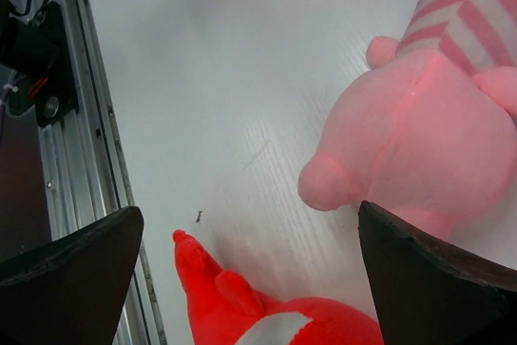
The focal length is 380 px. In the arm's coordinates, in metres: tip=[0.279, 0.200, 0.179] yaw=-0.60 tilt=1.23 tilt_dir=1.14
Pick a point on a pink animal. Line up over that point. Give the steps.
Pink animal: pixel (419, 142)
Where the gripper would land: (347, 247)
Gap right in the picture ~ 0.063 m
Gap up in the picture ~ 0.047 m
Picture right, in the arm's axes = (cos(yaw), sin(yaw)) = (cos(-0.60), sin(-0.60)) = (0.825, -0.565)
Picture up, in the arm's axes = (-sin(yaw), cos(yaw)) = (0.565, 0.825)
Move = gap right * picture right + gap up * picture up = 0.063 * (0.825, -0.565) + 0.047 * (0.565, 0.825) = (0.079, 0.003) m
Goal = tip + move = (0.279, 0.200) + (0.079, 0.003) = (0.358, 0.203) m
Distance to move = sqrt(0.079**2 + 0.003**2) = 0.079 m
Lined up to begin with (within 0.02 m)? 0.079 >= 0.02, so no
